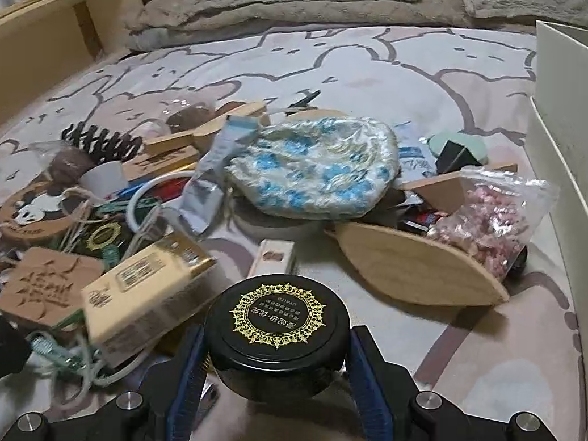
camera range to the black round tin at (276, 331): 0.11 meters.
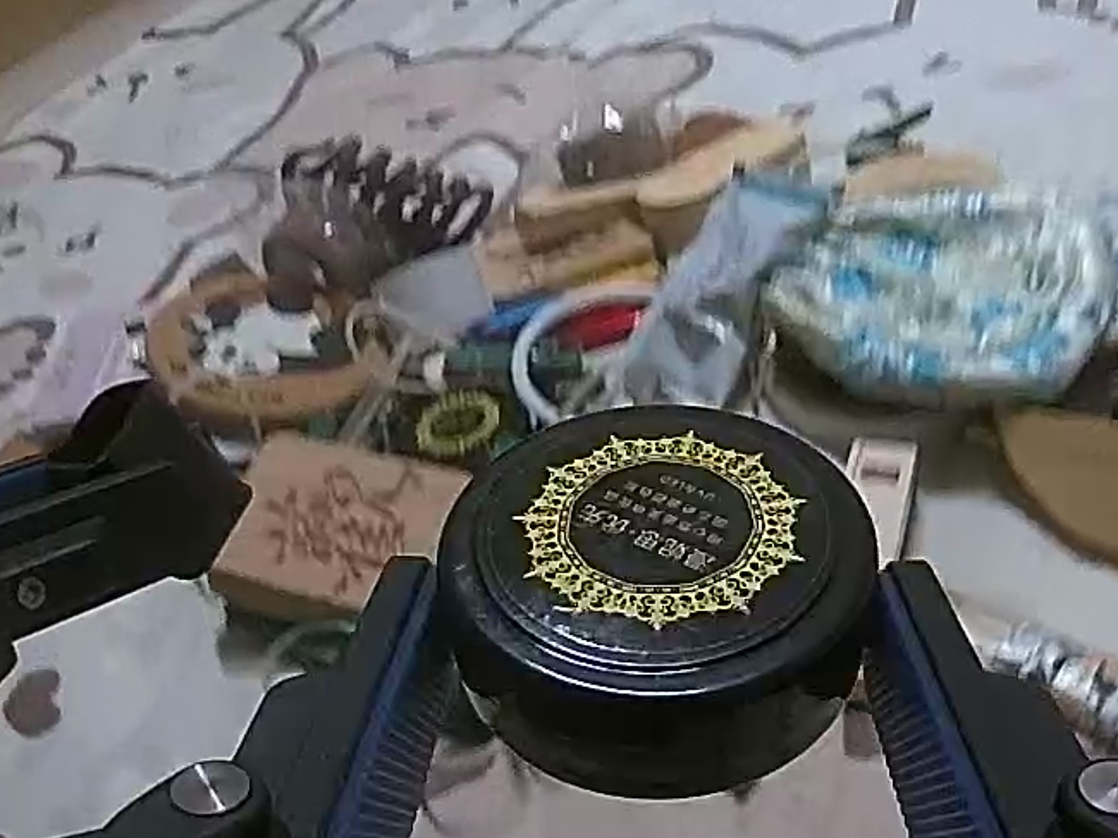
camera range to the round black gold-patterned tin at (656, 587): 0.11 meters.
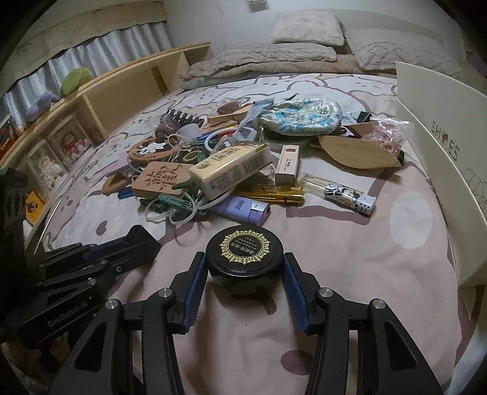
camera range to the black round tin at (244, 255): 0.11 meters.
